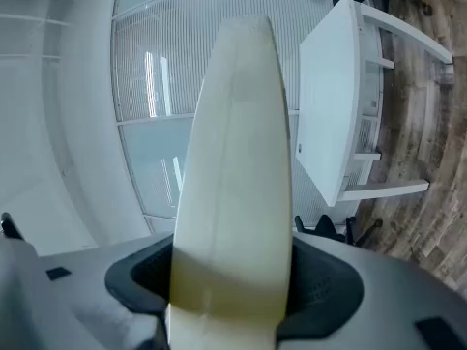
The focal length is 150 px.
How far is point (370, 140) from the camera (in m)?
0.912
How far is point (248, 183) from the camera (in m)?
0.087
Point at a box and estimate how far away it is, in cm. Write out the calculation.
Pixel: (238, 159)
Opposite edges: (180, 193), (291, 204)
Span in the image = √((291 − 180)² + (204 − 193)²) = 112 px
Actual span ≈ 6.8 cm
Depth = focal length × actual span ÷ span in the image = 150 × 6.8 ÷ 112 = 9.1 cm
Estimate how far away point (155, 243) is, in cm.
7.1
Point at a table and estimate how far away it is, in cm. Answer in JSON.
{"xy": [335, 99], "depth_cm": 46.3}
